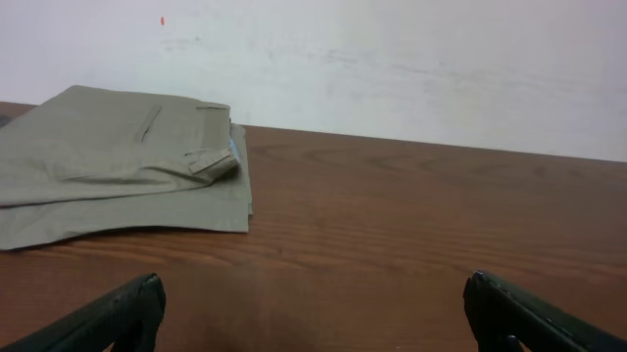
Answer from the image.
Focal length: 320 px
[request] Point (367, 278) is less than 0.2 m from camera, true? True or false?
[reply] false
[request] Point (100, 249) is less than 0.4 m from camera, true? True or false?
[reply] true
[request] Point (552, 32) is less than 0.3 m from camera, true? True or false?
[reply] false
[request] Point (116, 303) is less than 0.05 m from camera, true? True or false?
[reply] false
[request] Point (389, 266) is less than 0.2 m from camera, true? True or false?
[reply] false
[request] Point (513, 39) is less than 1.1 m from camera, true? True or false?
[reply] true
